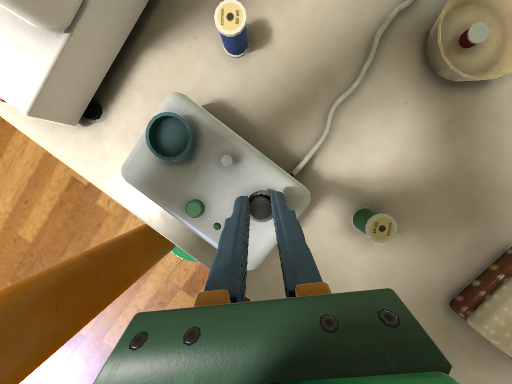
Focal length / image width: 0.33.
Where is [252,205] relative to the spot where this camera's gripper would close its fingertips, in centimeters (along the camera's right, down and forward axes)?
(-0.7, 0.3, -0.3)

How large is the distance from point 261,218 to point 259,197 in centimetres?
2.0

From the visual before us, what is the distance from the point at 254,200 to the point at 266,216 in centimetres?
1.8

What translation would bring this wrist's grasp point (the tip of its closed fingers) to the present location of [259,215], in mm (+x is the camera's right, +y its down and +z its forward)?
(-1, 12, -2)

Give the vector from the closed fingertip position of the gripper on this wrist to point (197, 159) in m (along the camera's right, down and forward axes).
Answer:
(-0.060, -0.041, 0.014)

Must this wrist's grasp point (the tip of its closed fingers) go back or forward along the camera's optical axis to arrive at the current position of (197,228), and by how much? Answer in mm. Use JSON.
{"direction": "forward", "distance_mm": 23}

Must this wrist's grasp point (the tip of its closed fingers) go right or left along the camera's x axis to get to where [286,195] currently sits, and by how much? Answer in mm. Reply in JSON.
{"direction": "right", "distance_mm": 26}

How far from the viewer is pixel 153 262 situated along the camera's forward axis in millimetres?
620

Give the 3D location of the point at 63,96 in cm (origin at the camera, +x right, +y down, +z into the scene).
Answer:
(-20.9, -10.3, 20.3)

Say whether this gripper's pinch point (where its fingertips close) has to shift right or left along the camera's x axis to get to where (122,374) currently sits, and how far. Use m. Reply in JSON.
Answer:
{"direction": "left", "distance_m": 0.036}

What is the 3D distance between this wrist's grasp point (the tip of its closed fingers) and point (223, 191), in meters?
0.040

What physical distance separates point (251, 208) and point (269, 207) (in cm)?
1.6

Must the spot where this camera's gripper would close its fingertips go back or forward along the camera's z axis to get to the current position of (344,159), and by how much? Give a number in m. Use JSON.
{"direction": "forward", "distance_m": 0.066}

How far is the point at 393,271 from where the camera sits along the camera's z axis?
0.248m

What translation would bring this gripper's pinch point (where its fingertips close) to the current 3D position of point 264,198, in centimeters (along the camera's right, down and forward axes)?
(0.4, -0.3, -0.4)

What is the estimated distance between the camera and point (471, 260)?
9.48 inches

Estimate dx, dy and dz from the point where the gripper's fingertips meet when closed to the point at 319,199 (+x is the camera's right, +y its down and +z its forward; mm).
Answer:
(78, 0, 73)

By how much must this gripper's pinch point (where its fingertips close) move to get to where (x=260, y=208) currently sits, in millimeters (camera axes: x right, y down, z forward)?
(0, 5, -3)

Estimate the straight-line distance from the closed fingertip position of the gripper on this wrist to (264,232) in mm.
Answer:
37

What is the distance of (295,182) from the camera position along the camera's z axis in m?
0.185
